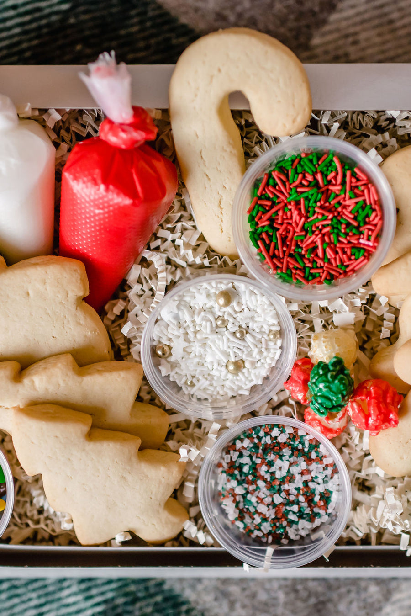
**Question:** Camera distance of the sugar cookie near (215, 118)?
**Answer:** Estimated at 0.299 m.

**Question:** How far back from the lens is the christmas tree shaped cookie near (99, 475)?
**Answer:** Estimated at 0.316 m.

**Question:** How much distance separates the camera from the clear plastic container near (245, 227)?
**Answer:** It's about 0.314 m away.

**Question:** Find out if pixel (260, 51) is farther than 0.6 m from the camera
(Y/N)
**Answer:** N

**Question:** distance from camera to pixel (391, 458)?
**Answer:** 0.321 m from the camera.

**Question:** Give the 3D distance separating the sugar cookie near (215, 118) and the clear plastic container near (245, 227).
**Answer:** That's roughly 0.049 m.

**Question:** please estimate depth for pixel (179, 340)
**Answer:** Roughly 0.329 m.

